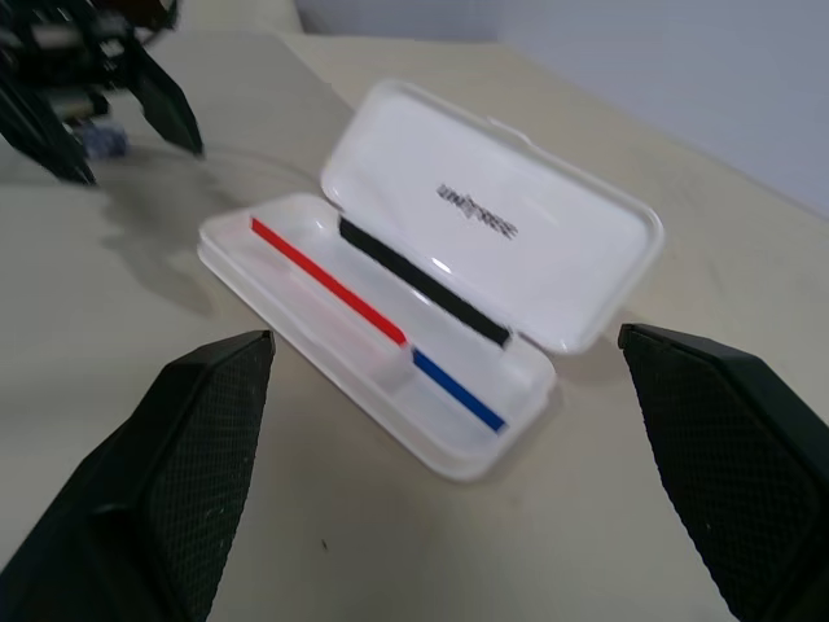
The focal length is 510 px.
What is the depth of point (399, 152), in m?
0.306
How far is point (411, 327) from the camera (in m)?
0.277
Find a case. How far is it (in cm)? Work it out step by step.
Location: (456, 255)
Opposite edges: (324, 372), (530, 142)
Size in pixels = √((530 − 324)² + (372 − 142)²) = 309 px
True size ≈ 16.2 cm
Depth = focal length × true size ÷ size in pixels = 510 × 16.2 ÷ 309 = 26.7 cm
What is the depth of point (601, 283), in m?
0.250
